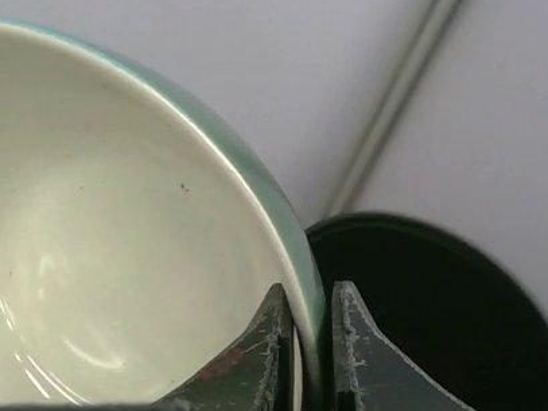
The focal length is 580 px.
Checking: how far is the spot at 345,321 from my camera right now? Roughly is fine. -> 11 centimetres
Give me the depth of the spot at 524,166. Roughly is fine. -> 52 centimetres
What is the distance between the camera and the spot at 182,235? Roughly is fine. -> 18 centimetres
